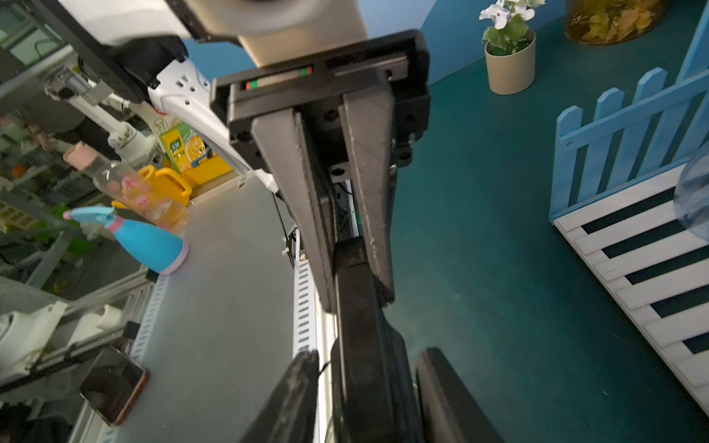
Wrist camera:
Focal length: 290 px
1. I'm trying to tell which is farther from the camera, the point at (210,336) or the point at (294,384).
the point at (210,336)
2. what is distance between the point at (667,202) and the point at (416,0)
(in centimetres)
50.5 cm
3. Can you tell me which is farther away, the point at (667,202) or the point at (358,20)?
the point at (667,202)
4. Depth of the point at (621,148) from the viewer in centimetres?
29.2 cm
